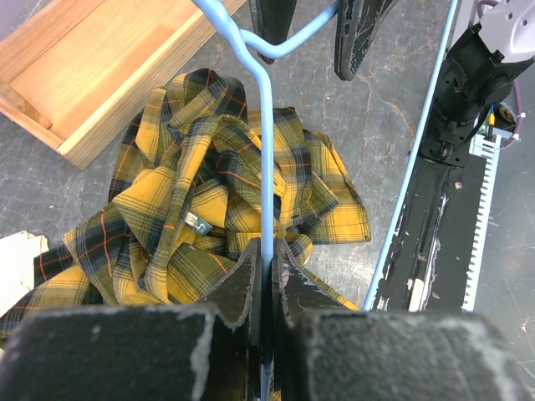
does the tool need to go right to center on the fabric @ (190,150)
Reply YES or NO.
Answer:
NO
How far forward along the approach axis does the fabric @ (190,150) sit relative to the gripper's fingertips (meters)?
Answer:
0.150 m
